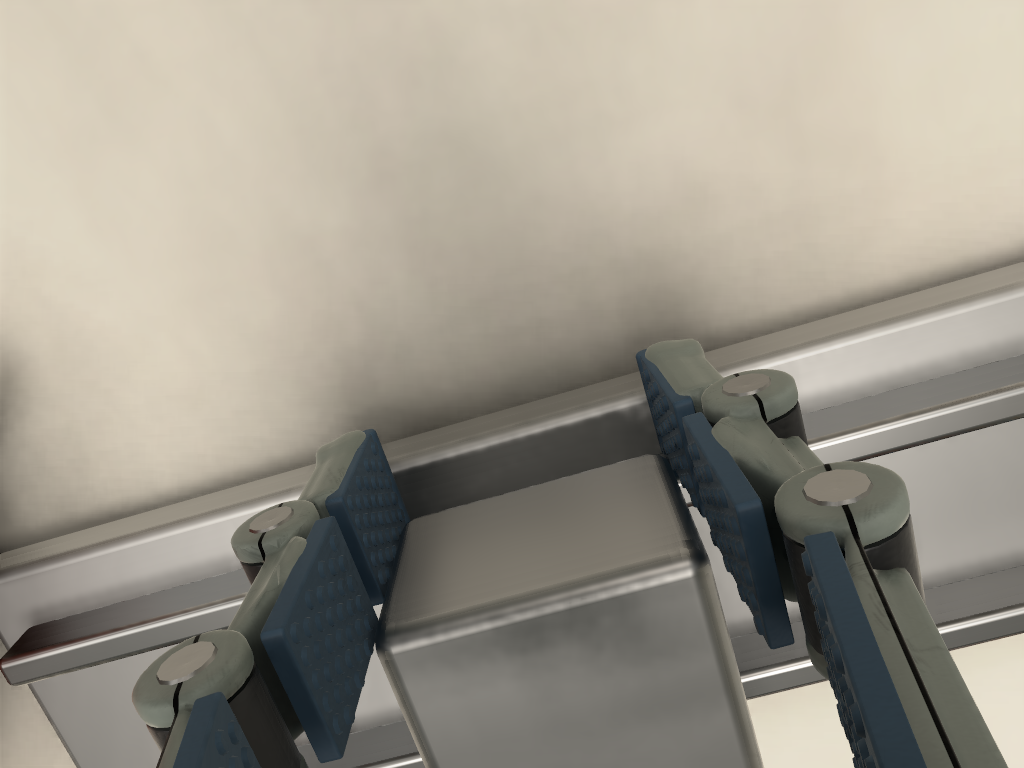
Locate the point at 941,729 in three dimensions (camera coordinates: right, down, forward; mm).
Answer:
(36, 29, 71)

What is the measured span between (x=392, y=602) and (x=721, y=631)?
0.191 ft

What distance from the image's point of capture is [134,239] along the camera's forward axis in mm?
190

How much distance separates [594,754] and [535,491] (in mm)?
52

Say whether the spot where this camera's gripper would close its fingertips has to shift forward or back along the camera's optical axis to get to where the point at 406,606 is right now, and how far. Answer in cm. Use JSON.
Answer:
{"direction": "back", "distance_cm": 1.8}

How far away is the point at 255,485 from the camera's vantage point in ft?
0.67

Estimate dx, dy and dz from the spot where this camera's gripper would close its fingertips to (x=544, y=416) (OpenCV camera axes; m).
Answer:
(0.005, -0.011, 0.020)

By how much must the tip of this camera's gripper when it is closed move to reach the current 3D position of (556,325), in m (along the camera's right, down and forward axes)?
(0.008, -0.032, 0.027)

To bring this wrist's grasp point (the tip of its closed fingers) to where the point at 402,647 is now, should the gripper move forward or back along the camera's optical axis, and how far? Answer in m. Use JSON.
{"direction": "back", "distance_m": 0.024}

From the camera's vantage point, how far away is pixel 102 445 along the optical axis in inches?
8.13

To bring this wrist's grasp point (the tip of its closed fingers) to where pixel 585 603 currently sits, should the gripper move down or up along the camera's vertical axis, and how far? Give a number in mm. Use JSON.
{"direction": "down", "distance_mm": 18}

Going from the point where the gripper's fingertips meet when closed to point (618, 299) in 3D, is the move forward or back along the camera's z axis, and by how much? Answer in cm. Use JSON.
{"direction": "forward", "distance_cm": 2.5}

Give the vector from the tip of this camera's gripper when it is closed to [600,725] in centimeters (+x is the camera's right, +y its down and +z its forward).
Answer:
(1.4, 4.2, -1.9)

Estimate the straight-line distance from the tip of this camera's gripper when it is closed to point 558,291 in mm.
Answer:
47

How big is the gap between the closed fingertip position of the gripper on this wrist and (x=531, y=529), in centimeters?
1.1

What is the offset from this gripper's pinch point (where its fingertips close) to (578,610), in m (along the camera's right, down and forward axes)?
(0.009, 0.019, -0.027)

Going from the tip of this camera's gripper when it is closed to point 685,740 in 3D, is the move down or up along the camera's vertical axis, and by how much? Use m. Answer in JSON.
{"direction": "down", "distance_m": 0.045}

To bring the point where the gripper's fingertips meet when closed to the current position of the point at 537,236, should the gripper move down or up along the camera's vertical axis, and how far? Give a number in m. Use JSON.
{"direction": "up", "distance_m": 0.052}

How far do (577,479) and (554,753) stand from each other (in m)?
0.05

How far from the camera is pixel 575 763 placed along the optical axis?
153mm
